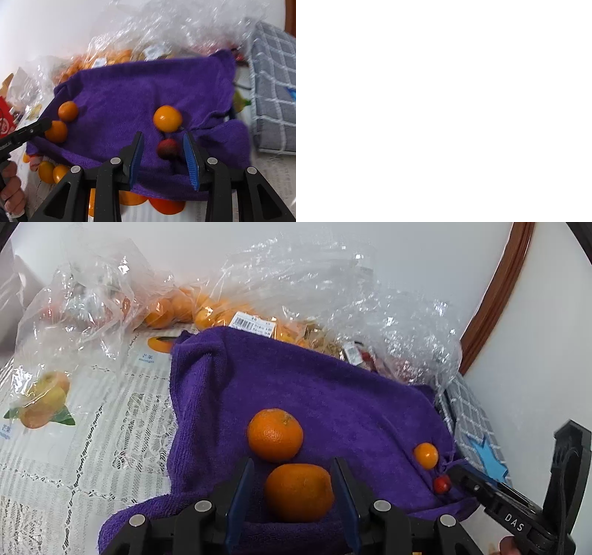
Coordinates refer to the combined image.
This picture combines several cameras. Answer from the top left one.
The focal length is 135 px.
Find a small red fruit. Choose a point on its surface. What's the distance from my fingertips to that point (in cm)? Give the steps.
Where the fingertips would meet: at (164, 138), depth ≈ 12.9 cm
Small red fruit: at (168, 148), depth ≈ 12.4 cm
Ahead = object depth − fingertip depth = 12.4 − 12.9 = -0.5 cm
Right of the fingertips ≈ 0.3 cm
Down from the fingertips ≈ 0.9 cm
Distance = √(ahead² + right² + down²) = √((-0.5)² + 0.3² + 0.9²) = 1.1 cm
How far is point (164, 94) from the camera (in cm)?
21.9
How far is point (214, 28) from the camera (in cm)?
23.0
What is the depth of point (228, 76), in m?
0.179
